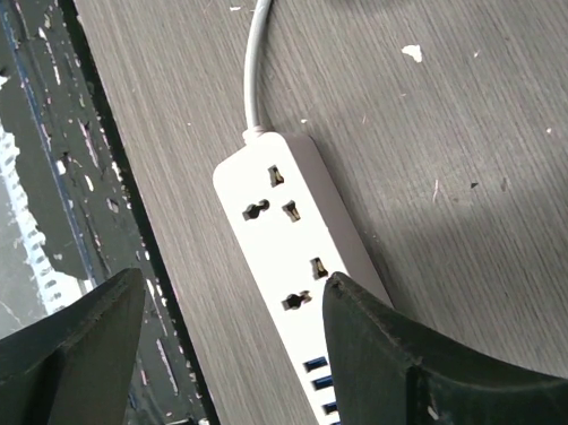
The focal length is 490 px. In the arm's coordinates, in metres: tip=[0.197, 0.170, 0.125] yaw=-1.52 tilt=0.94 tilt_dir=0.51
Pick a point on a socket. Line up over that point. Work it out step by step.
Socket: pixel (300, 242)
Going straight down, the gripper lands at: (333, 251)
Offset right in the picture ≈ -0.017 m
Offset up in the picture ≈ 0.003 m
Picture right, in the arm's axes = (cos(yaw), sin(yaw)) = (cos(-1.52), sin(-1.52)) = (0.051, -0.999)
Picture up, in the arm's axes = (-sin(yaw), cos(yaw)) = (0.999, 0.051)
Move = offset right × picture right + offset up × picture up = -0.017 × (0.051, -0.999) + 0.003 × (0.999, 0.051) = (0.002, 0.017) m
Goal = tip + move = (0.197, 0.170) + (0.002, 0.017) = (0.199, 0.187) m
Length of the move = √(0.002² + 0.017²) = 0.017 m
Lined up before the move (within 0.02 m)? 0.017 < 0.02, so yes
